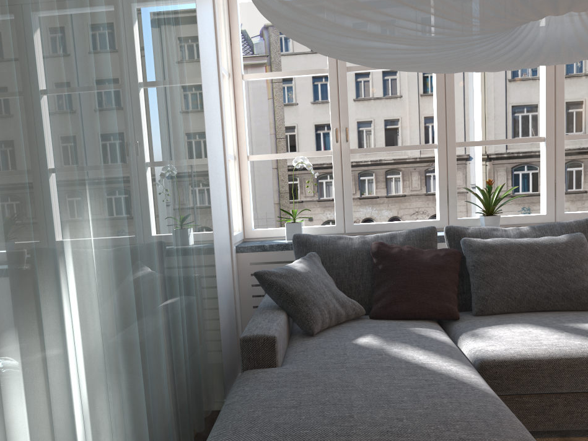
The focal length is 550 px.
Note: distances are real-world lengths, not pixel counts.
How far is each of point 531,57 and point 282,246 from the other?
2107 mm

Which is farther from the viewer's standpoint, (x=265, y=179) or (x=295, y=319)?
(x=265, y=179)

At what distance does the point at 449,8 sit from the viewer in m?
1.08

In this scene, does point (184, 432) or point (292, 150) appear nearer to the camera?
point (184, 432)

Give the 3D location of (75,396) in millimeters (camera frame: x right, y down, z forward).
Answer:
(-498, 401, 1225)

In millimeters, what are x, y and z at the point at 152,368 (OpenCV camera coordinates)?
(-459, 482, 1751)

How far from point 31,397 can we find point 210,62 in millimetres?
2290

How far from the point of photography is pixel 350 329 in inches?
104

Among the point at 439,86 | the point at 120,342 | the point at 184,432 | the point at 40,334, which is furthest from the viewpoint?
the point at 439,86

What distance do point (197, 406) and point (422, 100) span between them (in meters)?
56.9

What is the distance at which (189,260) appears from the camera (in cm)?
230

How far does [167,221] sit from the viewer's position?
2.03m

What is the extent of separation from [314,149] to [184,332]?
5907cm

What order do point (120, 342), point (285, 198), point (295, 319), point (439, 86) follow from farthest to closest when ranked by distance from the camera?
1. point (285, 198)
2. point (439, 86)
3. point (295, 319)
4. point (120, 342)

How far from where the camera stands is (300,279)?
272 cm

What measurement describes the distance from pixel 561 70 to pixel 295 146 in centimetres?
5812

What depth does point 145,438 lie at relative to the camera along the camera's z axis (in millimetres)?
1644

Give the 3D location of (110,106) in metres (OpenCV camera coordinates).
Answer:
(-0.52, -0.32, 1.56)

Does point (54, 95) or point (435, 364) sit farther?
point (435, 364)

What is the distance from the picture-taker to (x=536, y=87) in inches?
1939

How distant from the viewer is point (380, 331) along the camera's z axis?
2583mm

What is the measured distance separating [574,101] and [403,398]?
173ft

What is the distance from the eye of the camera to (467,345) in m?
2.41
